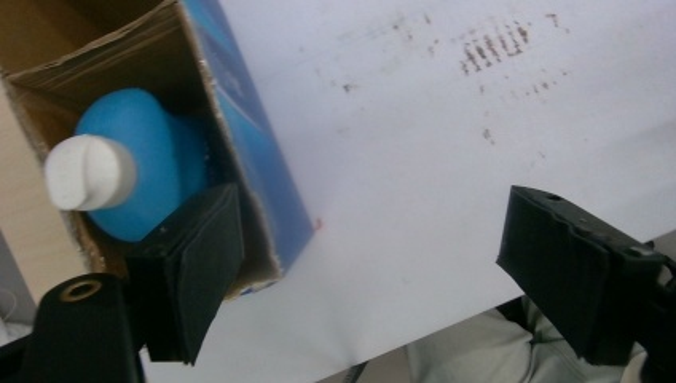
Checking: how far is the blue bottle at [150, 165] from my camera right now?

16.9 centimetres

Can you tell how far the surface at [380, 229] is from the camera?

34.2 centimetres

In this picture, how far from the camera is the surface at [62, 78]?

18.7 centimetres

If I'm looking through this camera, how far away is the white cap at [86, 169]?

14.0 centimetres

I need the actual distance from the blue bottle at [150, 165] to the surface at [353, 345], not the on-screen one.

26.4 centimetres

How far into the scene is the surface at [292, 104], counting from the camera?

33.9 centimetres

